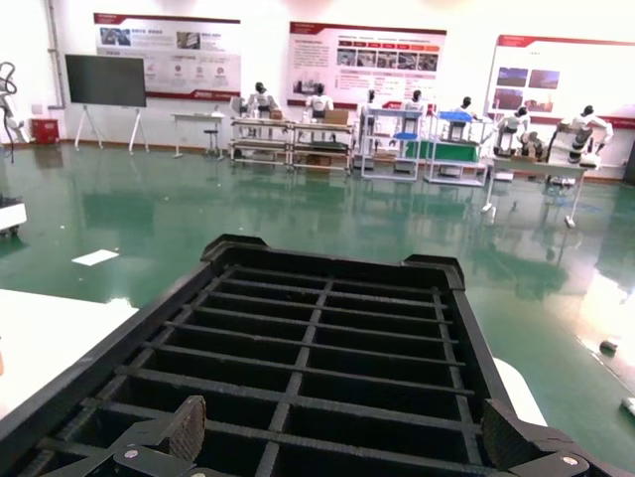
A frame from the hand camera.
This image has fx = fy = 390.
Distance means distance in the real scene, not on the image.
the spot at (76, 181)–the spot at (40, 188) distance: 0.5 m
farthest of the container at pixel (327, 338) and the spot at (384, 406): the container at pixel (327, 338)
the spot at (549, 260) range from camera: 3.2 m
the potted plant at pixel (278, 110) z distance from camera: not in frame
